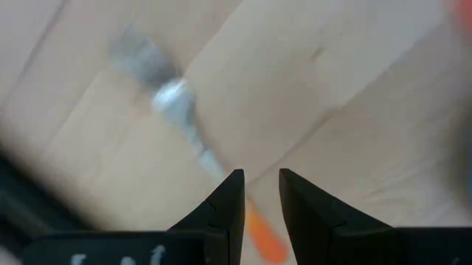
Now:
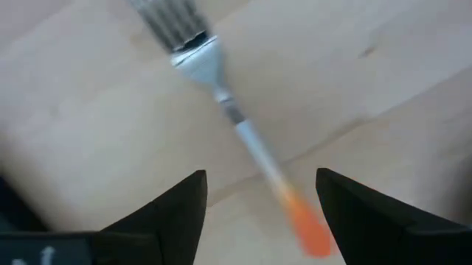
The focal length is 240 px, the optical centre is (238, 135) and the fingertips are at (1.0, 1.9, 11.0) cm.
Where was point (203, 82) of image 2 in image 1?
[177, 121]
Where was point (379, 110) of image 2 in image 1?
[347, 97]
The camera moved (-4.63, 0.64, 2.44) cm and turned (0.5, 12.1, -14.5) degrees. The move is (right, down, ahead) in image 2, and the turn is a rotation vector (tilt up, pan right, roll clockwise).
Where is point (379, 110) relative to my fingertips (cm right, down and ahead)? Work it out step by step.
Match in image 1: (347, 97)
Lens distortion: small
With the camera's turn undone = (347, 97) rotated by (-0.5, -12.1, 14.5) degrees = (296, 122)
Shift in x = 296 − 379 = -83 px
Pixels from centre = 296 − 238 = 58 px
Depth = (focal length × move right − pixels from centre × move ahead) / shift = (240 × (-4.63) − 58 × 2.44) / (-83) = (-1111.2 − 141.52) / (-83) = -1252.72 / (-83) = 15.1 cm
Right of the camera = (x − centre x) × depth / focal length = (379 − 238) × 15.1 / 240 = 8.9 cm
Down from the camera = (y − centre y) × depth / focal length = (110 − 135) × 15.1 / 240 = -1.6 cm
From the fingertips = (right, down, depth) − fingertips = (8.9, -1.6, 15.1) − (1.0, 1.9, 11.0) = (7.9, -3.5, 4.1) cm
Between the fingers? no
